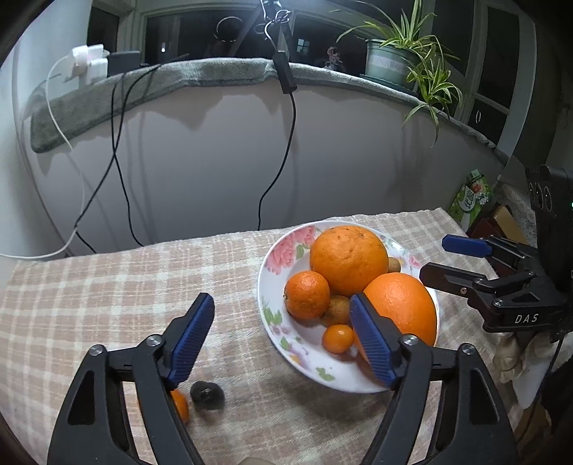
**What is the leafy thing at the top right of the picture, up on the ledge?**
A potted plant

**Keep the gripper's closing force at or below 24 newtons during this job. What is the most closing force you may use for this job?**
You may use at most 24 newtons.

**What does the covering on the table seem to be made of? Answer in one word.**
Fabric

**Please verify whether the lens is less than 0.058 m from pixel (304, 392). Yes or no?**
no

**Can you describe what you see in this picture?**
Your black gripper with blue pads reaches over a table with a checked covering, where a floral-patterned plate holds several fruits and a couple more lie nearby, with a grey wall, cables and windows behind.

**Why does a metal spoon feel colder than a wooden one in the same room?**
Metal conducts heat away from your skin faster than wood does.

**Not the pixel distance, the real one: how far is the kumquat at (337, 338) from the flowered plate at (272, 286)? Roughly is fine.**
0.07 m

